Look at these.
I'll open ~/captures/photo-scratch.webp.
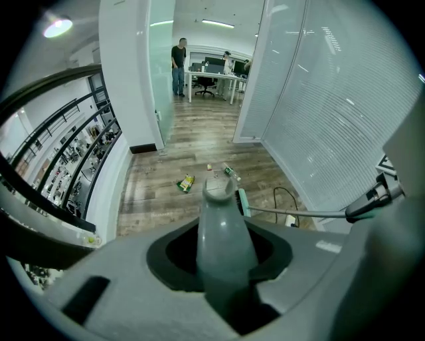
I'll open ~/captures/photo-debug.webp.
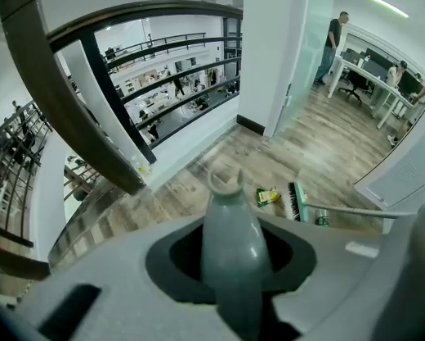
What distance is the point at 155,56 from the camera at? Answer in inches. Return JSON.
{"value_in": 171.2}
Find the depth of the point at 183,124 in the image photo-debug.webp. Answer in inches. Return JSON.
{"value_in": 34.8}
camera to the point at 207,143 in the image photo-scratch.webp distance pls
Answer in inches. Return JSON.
{"value_in": 48.2}
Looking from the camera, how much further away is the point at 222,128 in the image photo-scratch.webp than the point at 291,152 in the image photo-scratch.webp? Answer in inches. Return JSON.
{"value_in": 21.8}
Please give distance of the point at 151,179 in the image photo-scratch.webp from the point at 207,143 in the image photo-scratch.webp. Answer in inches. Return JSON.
{"value_in": 29.6}
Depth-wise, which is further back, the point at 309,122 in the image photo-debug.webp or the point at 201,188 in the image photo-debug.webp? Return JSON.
{"value": "point at 309,122 in the image photo-debug.webp"}
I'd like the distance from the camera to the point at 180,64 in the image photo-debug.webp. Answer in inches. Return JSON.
{"value_in": 213.7}
